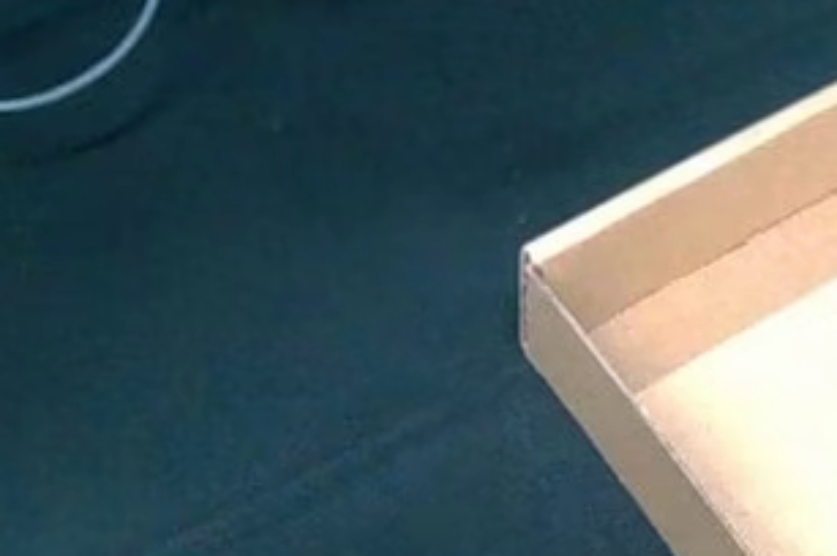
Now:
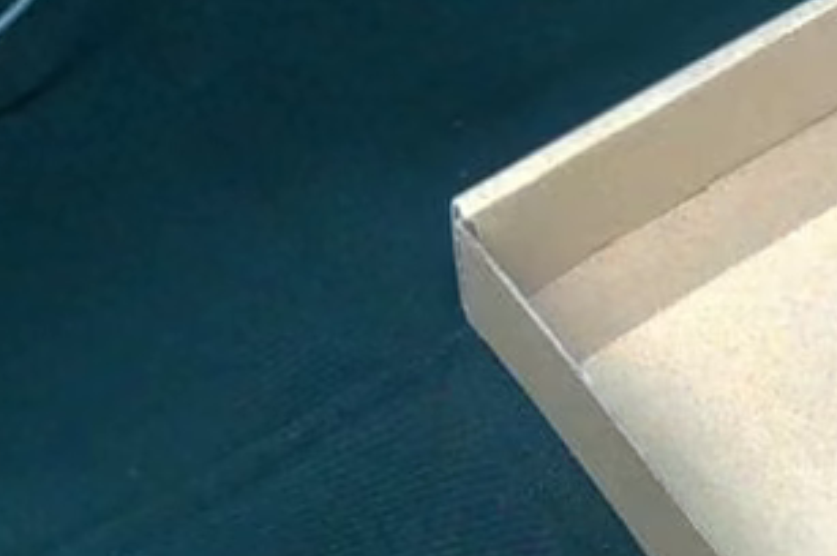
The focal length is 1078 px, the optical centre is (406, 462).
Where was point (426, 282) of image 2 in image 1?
[488, 317]
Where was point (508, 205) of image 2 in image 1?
[573, 253]
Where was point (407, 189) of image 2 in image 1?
[468, 230]
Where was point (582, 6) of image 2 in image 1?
[633, 69]
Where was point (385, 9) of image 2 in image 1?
[451, 64]
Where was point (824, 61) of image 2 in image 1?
out of view
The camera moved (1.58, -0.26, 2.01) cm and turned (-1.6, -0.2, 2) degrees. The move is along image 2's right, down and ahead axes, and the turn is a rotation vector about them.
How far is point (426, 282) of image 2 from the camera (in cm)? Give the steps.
Match in image 1: (488, 317)
Lens distortion: small
Without the rotation = (488, 317) rotated by (1.6, 0.2, -2) degrees = (486, 283)
Shift in x = 486 - 426 = 60 px
Pixels from centre = 486 - 406 = 80 px
Depth = (focal length · move right - pixels from centre · move ahead) / shift = (1078 · 1.58 - 80 · 2.01) / 60 = (1703.24 - 160.8) / 60 = 1542.44 / 60 = 25.7 cm
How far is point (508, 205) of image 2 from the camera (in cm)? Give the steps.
Match in image 1: (573, 253)
Lens distortion: small
Without the rotation = (573, 253) rotated by (1.6, 0.2, -2) degrees = (570, 216)
Shift in x = 570 - 508 = 62 px
Pixels from centre = 570 - 406 = 164 px
Depth = (focal length · move right - pixels from centre · move ahead) / shift = (1078 · 1.58 - 164 · 2.01) / 62 = (1703.24 - 329.64) / 62 = 1373.6 / 62 = 22.2 cm
